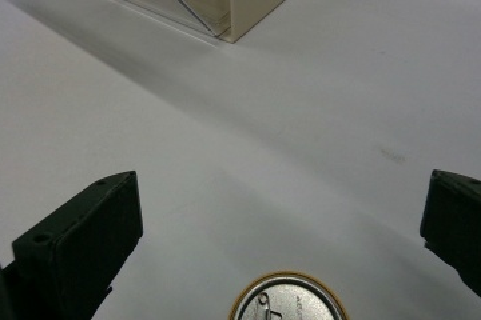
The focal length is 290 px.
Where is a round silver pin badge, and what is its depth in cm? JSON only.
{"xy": [287, 296], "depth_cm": 10.8}
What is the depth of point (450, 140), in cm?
13.5
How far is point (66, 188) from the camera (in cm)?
15.3
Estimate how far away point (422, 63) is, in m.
0.164
